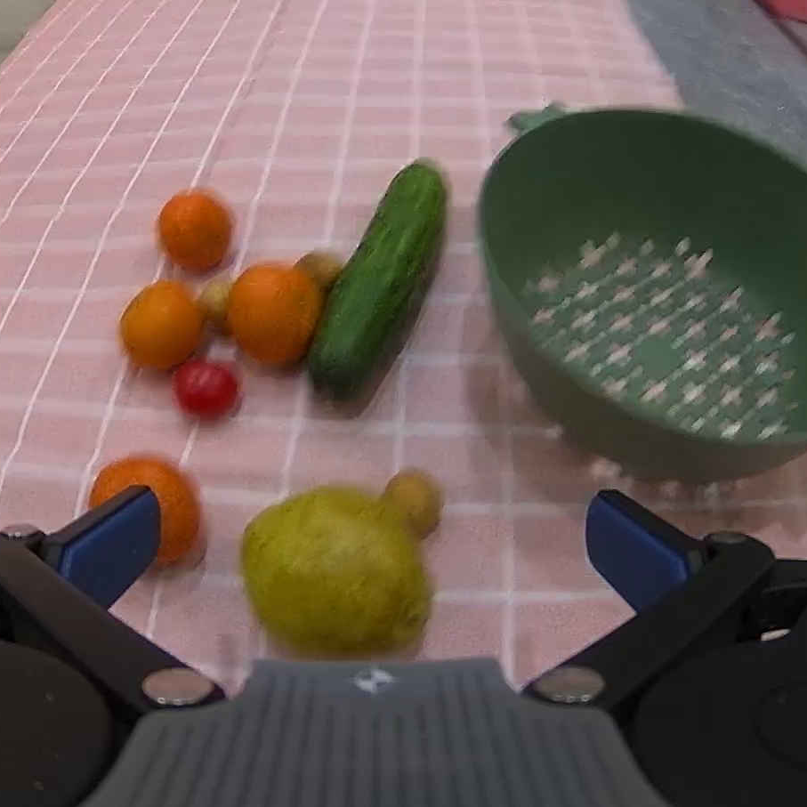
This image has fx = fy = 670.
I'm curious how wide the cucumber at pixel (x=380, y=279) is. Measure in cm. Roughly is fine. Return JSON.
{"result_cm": 4}
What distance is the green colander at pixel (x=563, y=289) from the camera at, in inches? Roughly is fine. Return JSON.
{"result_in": 13}
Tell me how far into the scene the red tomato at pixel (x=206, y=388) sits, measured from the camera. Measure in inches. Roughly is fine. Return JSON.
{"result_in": 11}
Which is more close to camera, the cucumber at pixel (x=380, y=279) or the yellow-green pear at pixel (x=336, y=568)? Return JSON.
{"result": "yellow-green pear"}
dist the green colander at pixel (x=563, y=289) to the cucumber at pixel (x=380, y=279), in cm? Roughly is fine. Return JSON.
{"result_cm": 10}
